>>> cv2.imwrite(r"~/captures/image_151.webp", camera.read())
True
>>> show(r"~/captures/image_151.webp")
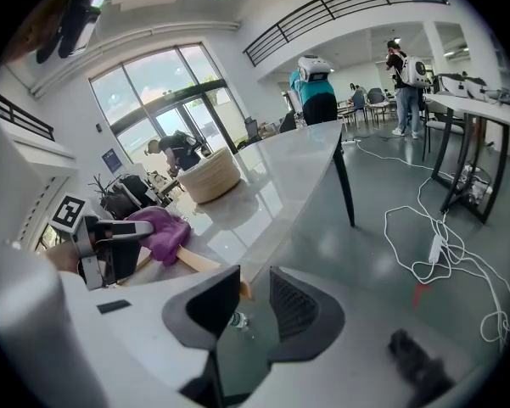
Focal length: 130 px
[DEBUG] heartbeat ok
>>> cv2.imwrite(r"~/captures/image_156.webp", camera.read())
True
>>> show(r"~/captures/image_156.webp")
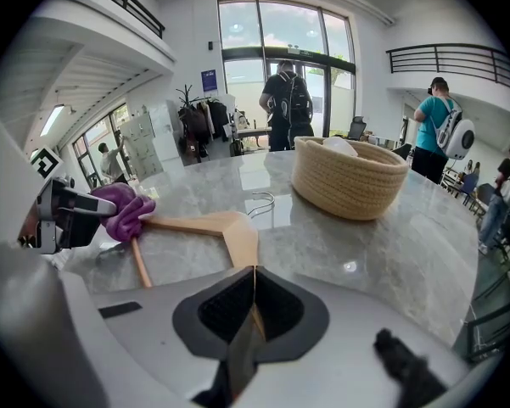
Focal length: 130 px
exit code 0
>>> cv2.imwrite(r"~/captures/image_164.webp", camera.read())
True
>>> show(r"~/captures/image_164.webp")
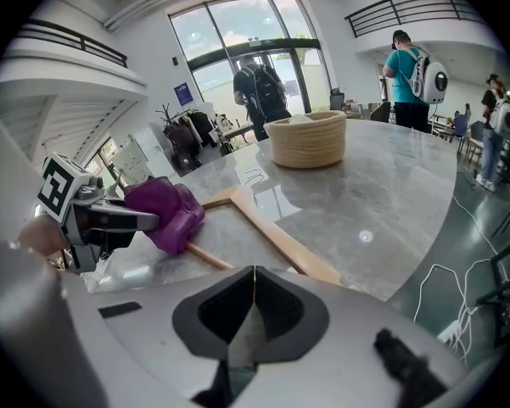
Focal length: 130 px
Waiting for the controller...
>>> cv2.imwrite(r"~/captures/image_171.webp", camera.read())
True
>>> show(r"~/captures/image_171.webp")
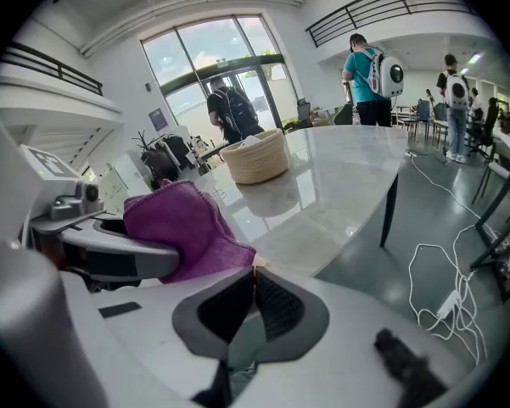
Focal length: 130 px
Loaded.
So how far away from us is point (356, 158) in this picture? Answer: The camera is 240 mm from point (356, 158).
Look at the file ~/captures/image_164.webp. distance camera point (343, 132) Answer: Looks like 181 mm.
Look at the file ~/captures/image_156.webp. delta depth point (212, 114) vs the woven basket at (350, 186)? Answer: 1997 mm behind.
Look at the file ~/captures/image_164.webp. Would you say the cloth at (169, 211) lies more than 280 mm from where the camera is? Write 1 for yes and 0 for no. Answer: 0
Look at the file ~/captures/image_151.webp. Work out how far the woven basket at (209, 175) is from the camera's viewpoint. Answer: About 269 mm.
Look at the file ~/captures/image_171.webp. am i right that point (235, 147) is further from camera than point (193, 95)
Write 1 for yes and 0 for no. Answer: 0
